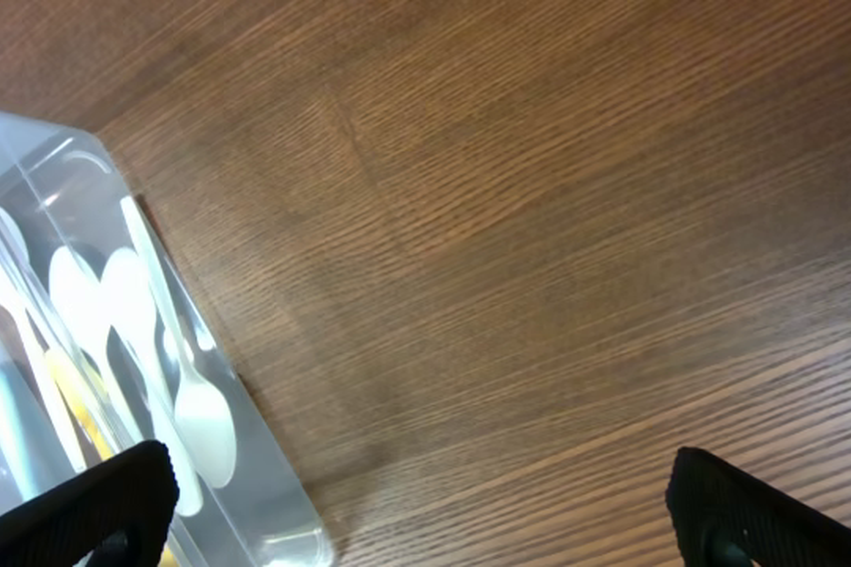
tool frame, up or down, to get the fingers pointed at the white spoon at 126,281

down

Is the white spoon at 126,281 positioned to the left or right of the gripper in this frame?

left

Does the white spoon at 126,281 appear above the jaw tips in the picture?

yes

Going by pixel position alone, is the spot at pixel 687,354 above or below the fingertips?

above

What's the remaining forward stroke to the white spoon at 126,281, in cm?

19.0

